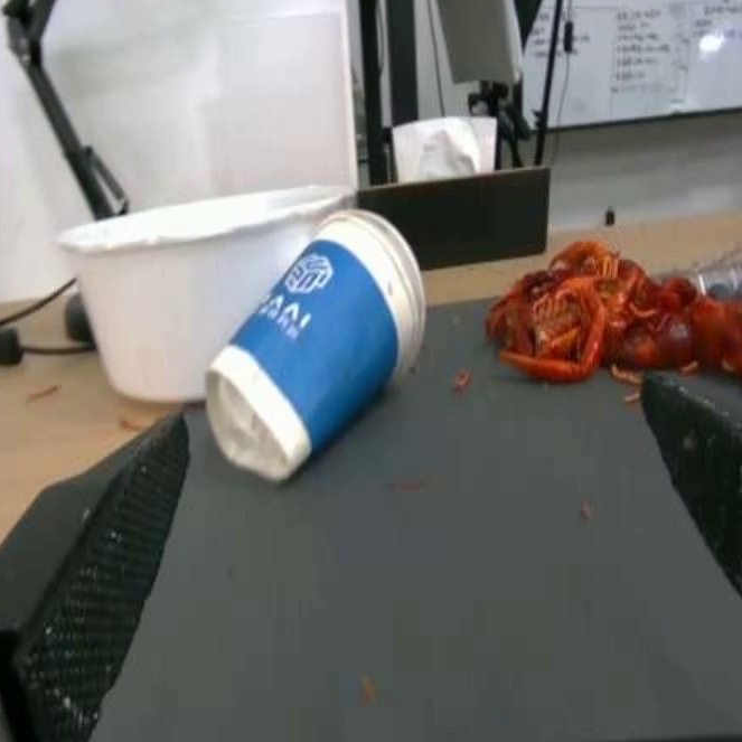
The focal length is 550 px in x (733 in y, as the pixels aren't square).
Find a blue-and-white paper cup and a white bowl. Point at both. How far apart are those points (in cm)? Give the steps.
Blue-and-white paper cup: pixel (321, 341), depth ≈ 29.5 cm
White bowl: pixel (187, 281), depth ≈ 34.0 cm
Difference across the image ≈ 9.3 cm
Depth difference = 34.0 − 29.5 = 4.5 cm
Straight-line distance = √(difference across the image² + depth difference²) = √(9.3² + 4.5²) = 10.3 cm
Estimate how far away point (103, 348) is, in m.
0.39
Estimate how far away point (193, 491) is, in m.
0.29
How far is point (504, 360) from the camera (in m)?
0.37
